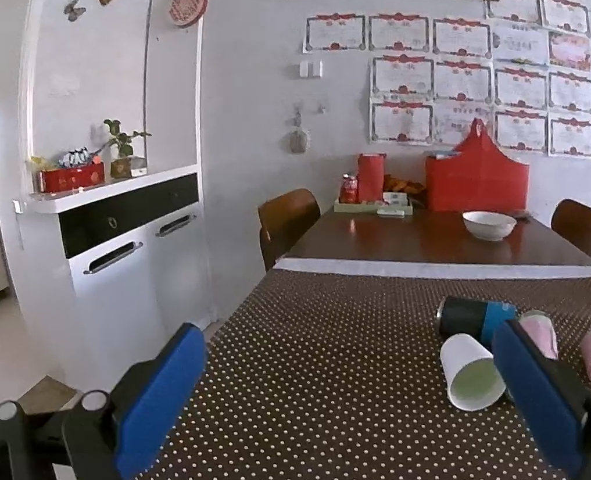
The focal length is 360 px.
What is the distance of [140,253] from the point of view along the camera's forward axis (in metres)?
1.336

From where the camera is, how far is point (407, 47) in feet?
4.330

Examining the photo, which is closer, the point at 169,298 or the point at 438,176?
the point at 438,176

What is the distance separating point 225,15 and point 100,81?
0.682 m

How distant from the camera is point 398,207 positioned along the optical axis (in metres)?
1.286

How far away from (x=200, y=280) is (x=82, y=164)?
88.4cm

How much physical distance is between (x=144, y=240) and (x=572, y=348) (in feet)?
4.633

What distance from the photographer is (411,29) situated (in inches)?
50.72

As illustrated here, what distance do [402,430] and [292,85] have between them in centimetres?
148.7

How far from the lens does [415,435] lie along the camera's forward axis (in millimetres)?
324

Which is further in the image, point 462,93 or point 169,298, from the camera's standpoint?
point 169,298

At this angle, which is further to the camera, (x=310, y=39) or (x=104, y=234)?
(x=310, y=39)

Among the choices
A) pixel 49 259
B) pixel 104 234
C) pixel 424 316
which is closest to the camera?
pixel 424 316

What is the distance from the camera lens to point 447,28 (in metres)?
1.240

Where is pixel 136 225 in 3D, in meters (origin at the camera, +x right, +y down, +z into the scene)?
(-0.626, -0.052, 1.306)

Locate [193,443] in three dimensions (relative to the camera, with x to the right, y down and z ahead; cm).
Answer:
(-11.5, 21.6, 32.8)

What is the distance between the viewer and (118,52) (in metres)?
1.433

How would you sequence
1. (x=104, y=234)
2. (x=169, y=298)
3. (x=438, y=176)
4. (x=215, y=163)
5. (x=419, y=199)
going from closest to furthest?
(x=104, y=234) < (x=438, y=176) < (x=419, y=199) < (x=169, y=298) < (x=215, y=163)

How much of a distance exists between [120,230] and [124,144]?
43.5cm

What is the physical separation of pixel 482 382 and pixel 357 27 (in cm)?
148.6

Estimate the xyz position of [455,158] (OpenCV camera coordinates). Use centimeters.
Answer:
(59.5, -30.5, 122.1)

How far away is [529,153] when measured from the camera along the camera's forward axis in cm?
129.4

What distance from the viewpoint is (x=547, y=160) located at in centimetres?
127.5
